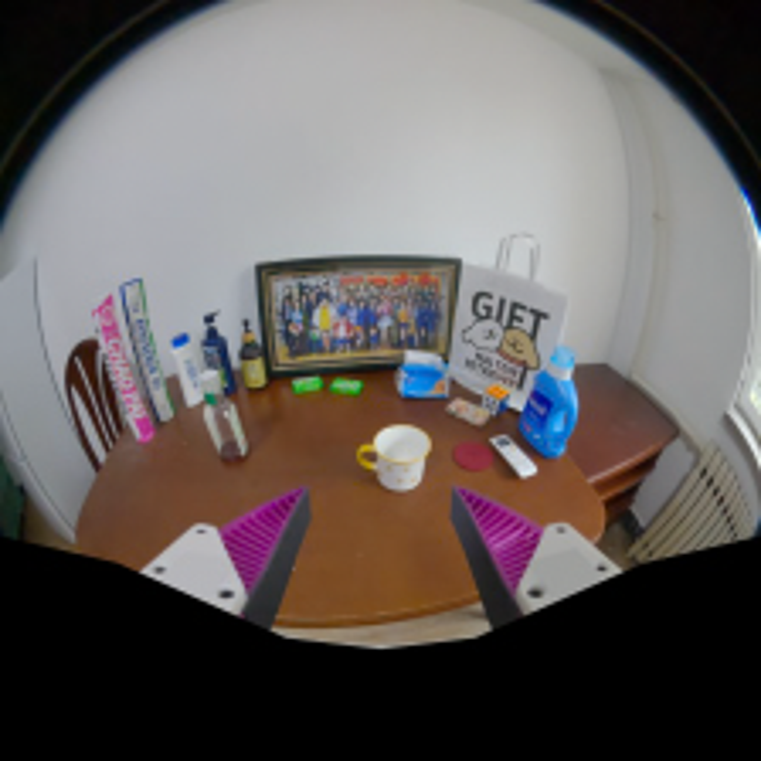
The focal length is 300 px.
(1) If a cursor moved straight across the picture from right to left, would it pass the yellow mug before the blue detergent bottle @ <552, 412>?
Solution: no
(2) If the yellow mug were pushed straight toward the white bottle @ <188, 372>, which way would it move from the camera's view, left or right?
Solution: left
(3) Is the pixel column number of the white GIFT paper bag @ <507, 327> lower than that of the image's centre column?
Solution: no
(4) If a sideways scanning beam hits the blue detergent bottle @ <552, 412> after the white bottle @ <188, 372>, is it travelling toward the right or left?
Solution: right
